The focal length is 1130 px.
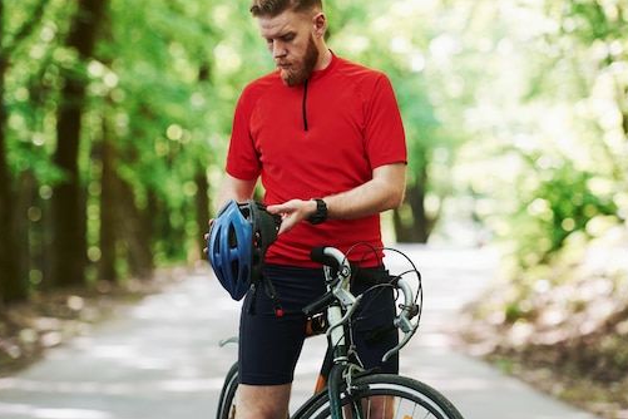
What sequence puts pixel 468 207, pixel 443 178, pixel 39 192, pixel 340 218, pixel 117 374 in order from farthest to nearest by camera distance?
1. pixel 468 207
2. pixel 443 178
3. pixel 39 192
4. pixel 117 374
5. pixel 340 218

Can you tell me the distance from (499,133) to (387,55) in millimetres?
19158

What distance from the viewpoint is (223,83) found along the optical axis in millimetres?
33041

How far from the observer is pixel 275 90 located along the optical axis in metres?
3.90

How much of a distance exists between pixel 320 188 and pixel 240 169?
0.38m

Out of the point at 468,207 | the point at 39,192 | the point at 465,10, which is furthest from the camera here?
the point at 468,207

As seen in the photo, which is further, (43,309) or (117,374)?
(43,309)

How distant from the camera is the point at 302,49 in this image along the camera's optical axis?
149 inches

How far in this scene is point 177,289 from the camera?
885 inches

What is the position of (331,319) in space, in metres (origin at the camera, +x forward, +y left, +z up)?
(3.75, -0.06, -0.36)

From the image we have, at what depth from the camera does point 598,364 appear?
10.1 meters

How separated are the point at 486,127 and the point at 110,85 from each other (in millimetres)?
6923

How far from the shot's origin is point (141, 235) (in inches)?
1135

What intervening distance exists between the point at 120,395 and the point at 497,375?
137 inches

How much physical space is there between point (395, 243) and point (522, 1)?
3848 centimetres

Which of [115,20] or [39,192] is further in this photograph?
[39,192]

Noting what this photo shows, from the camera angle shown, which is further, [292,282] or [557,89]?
[557,89]

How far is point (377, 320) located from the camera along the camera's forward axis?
389cm

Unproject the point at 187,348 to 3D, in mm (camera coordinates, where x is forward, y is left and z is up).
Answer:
(12672, 1414, -1546)

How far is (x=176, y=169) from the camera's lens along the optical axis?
30.5m

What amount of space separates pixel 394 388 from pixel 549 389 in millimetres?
6373

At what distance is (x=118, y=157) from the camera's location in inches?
1046

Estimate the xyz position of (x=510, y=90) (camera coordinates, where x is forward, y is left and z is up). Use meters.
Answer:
(20.28, -3.51, 2.12)
